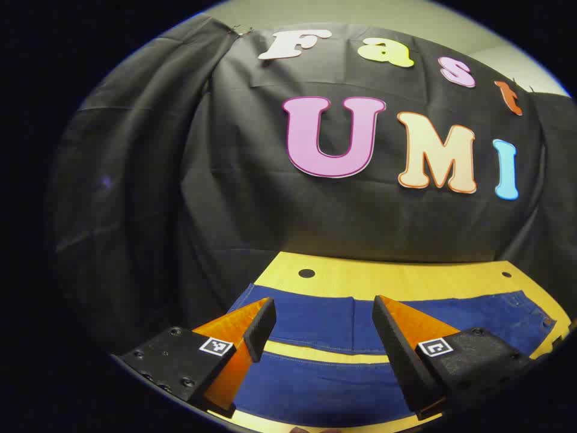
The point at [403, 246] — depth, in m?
It's 0.51 m away.
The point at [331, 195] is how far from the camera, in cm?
52 cm.
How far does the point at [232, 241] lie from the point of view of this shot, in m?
Close to 0.63 m.
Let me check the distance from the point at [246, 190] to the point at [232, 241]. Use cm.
It comes to 20 cm.
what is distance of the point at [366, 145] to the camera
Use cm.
The camera is 45 cm from the point at [366, 145].
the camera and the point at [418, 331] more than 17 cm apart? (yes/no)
no
